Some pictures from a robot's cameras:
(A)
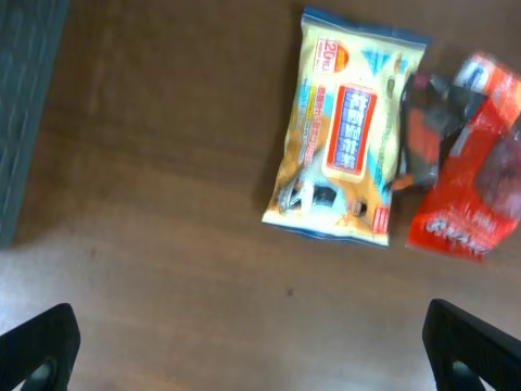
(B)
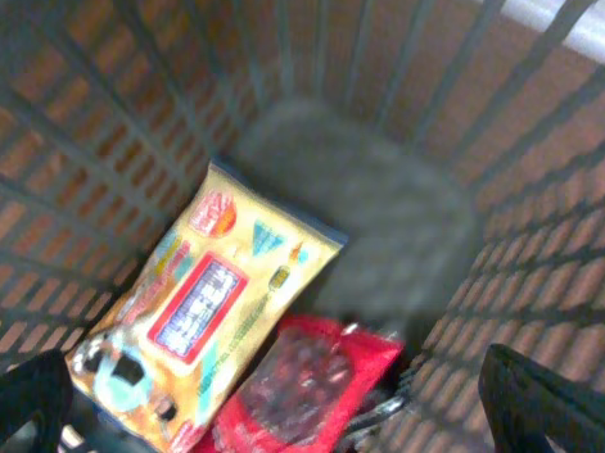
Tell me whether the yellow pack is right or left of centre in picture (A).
right
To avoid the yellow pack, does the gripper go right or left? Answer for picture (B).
right
